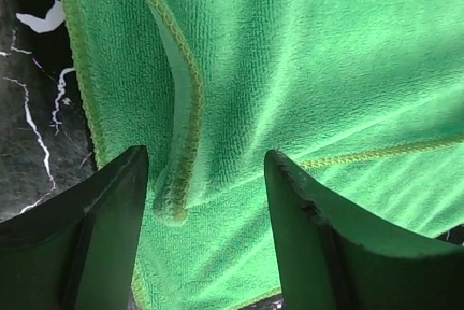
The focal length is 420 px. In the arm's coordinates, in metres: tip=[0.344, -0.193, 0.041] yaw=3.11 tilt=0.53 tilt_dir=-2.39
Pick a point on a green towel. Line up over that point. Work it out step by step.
Green towel: pixel (332, 3)
Going straight down, the gripper lands at: (190, 135)
Gap right in the image ≈ 0.062 m
Gap up in the image ≈ 0.044 m
Image right, in the arm's axes = (cos(yaw), sin(yaw)) = (cos(3.11), sin(3.11)) = (-1.000, 0.032)
Image up, in the arm's axes = (-sin(yaw), cos(yaw)) = (-0.032, -1.000)
Move = gap right × image right + gap up × image up = 0.062 × (-1.000, 0.032) + 0.044 × (-0.032, -1.000) = (-0.063, -0.042) m
New position = tip + move = (0.344, -0.193) + (-0.063, -0.042) = (0.281, -0.235) m
Length of the move = √((-0.063)² + (-0.042)²) = 0.076 m
Lined up already (within 0.02 m)? 0.076 ≥ 0.02, so no
